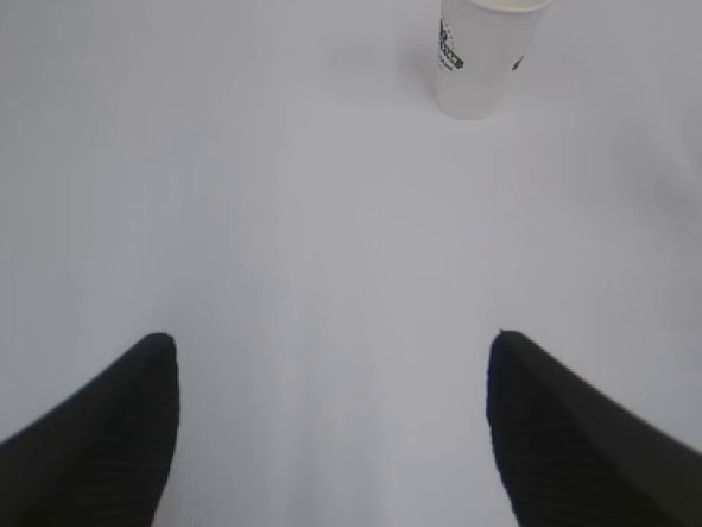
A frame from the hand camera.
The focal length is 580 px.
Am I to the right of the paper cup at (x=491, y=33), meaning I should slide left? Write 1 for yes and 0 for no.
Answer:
0
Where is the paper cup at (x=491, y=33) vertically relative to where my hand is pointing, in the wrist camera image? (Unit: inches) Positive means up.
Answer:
+1.9
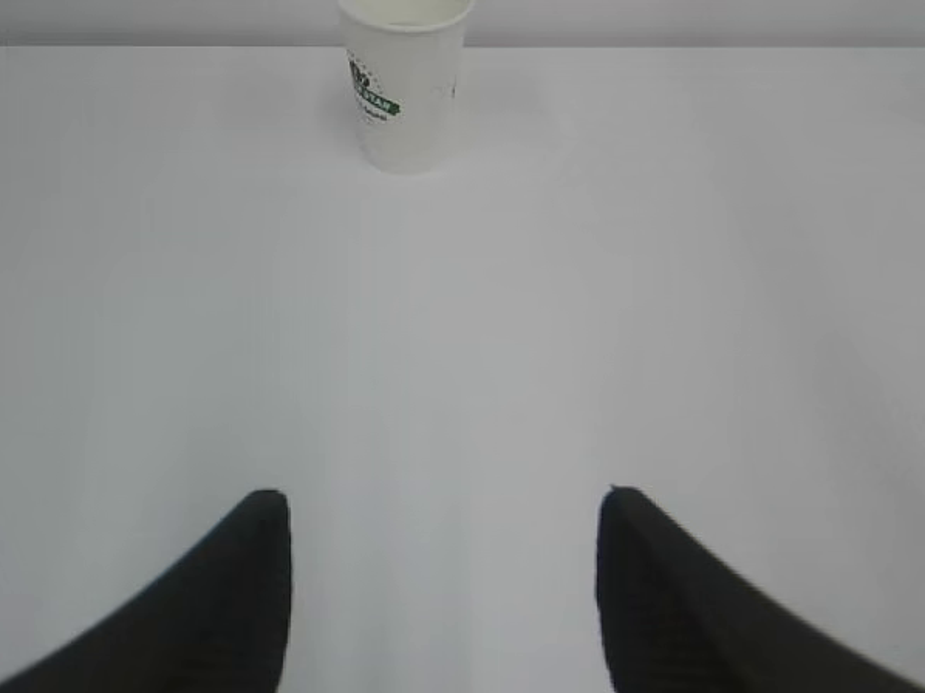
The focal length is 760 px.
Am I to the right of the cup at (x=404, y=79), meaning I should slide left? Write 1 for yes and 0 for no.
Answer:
1
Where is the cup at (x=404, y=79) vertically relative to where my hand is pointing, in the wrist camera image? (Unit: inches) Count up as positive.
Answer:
+2.3
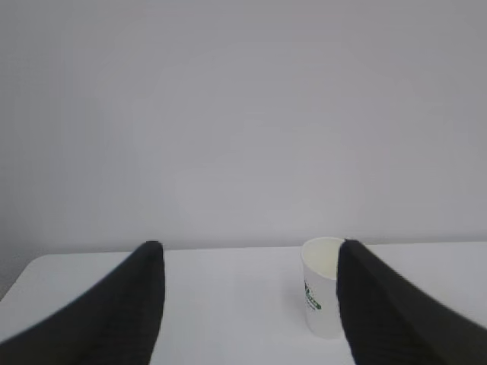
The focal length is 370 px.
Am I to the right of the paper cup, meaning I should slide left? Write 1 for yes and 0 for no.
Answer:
0
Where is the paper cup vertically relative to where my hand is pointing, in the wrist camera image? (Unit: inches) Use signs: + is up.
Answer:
-9.0
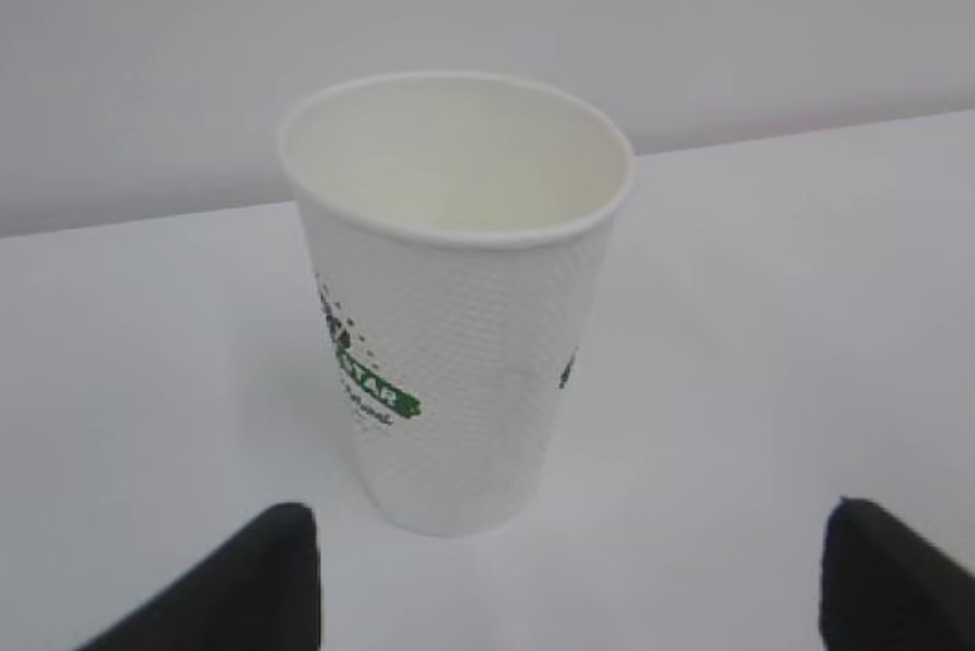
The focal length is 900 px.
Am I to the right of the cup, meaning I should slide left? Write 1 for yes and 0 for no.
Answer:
1
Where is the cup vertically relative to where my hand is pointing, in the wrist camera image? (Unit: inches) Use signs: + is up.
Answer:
+0.2
